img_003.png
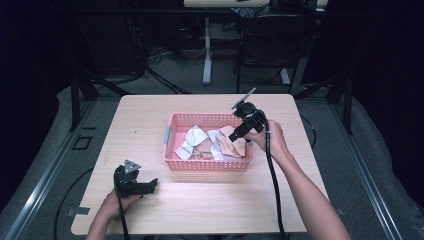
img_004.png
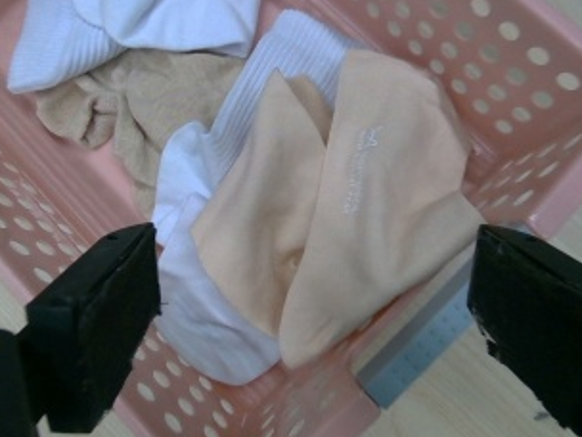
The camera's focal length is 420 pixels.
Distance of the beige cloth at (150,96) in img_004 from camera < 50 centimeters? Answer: yes
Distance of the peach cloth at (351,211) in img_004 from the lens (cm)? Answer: 18.1 centimeters
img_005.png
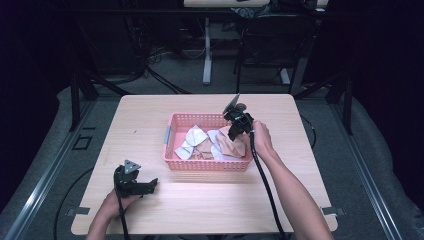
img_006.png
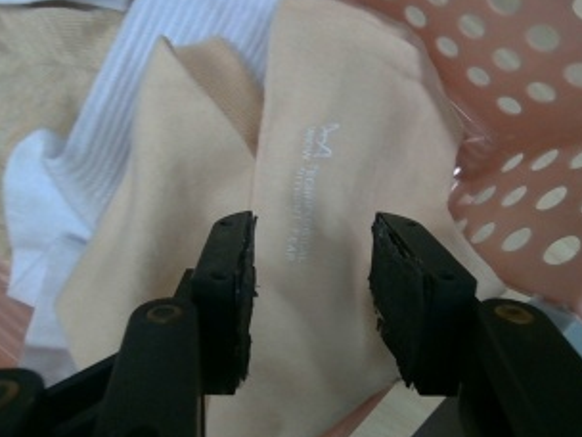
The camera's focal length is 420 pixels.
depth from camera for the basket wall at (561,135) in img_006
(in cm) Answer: 13.2 centimeters
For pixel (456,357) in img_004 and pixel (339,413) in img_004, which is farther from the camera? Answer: pixel (456,357) in img_004
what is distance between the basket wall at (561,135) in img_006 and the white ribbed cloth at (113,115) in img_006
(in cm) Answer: 14.0 centimeters
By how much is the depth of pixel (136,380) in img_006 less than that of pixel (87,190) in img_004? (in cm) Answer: 17.6 centimeters
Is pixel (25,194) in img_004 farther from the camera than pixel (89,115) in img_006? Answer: yes
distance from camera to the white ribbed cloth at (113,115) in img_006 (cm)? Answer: 12.8 centimeters
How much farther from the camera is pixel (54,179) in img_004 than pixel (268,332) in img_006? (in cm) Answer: 12.8 centimeters
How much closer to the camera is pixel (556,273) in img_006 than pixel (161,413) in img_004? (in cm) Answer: 5.2 centimeters
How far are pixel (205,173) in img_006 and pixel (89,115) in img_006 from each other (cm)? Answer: 4.1 centimeters
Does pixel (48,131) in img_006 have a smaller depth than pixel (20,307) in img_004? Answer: yes
